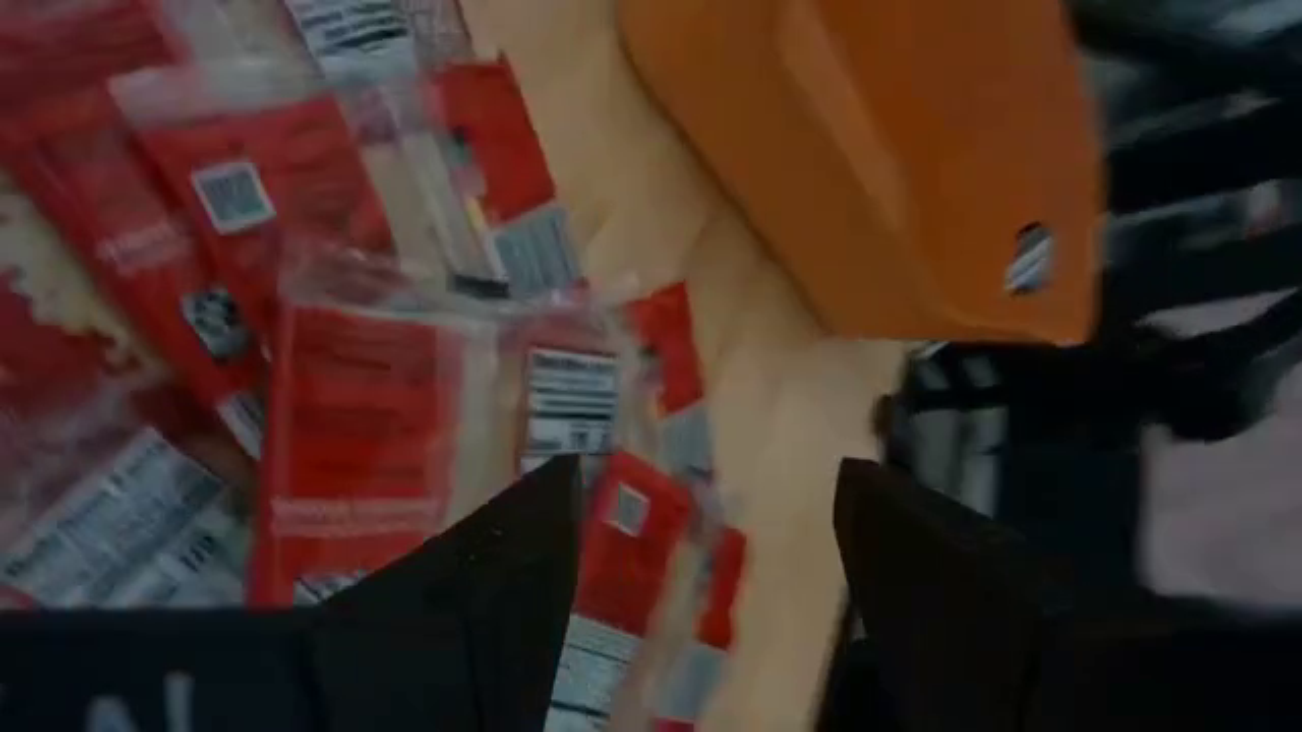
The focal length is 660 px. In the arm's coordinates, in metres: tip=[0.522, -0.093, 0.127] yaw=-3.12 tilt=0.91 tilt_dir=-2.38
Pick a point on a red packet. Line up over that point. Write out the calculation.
Red packet: pixel (84, 173)
Spot straight below the gripper: (459, 497)
Error right in the image ≈ -0.085 m
Error up in the image ≈ 0.067 m
Image right, in the arm's axes = (cos(yaw), sin(yaw)) = (cos(-3.12), sin(-3.12)) = (-1.000, -0.022)
Image up, in the arm's axes = (-sin(yaw), cos(yaw)) = (0.022, -1.000)
Move = error right × image right + error up × image up = -0.085 × (-1.000, -0.022) + 0.067 × (0.022, -1.000) = (0.086, -0.065) m
Goal = tip + move = (0.522, -0.093) + (0.086, -0.065) = (0.608, -0.158) m
Distance to move = √(0.086² + (-0.065)²) = 0.108 m
Lined up already (within 0.02 m)? 0.108 ≥ 0.02, so no
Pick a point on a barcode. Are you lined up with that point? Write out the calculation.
Barcode: pixel (228, 184)
Spot straight below the gripper: (459, 497)
Error right in the image ≈ -0.060 m
Error up in the image ≈ 0.069 m
Image right, in the arm's axes = (cos(yaw), sin(yaw)) = (cos(-3.12), sin(-3.12)) = (-1.000, -0.022)
Image up, in the arm's axes = (-sin(yaw), cos(yaw)) = (0.022, -1.000)
Move = error right × image right + error up × image up = -0.060 × (-1.000, -0.022) + 0.069 × (0.022, -1.000) = (0.062, -0.068) m
Goal = tip + move = (0.522, -0.093) + (0.062, -0.068) = (0.584, -0.161) m
Distance to move = √(0.062² + (-0.068)²) = 0.092 m
Lined up (within 0.02 m)? 0.092 ≥ 0.02, so no
